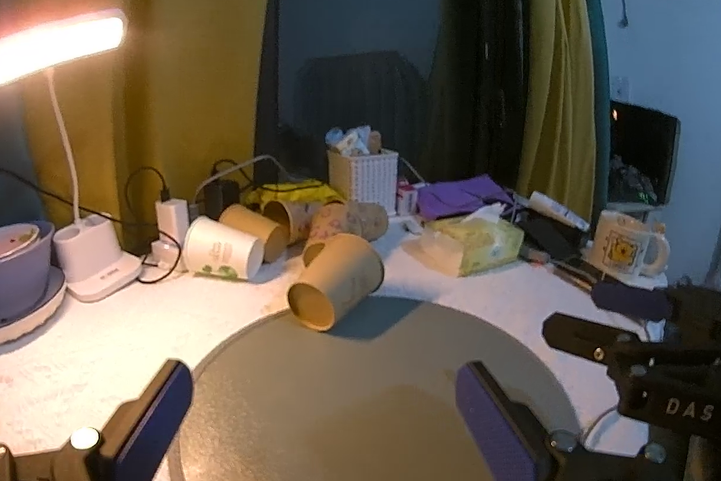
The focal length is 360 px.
> Would rotating the camera to the right push the desk lamp further from the centre of view?
Yes
> If the wrist turned the camera away from the desk lamp, would it be turning left or right?
Right
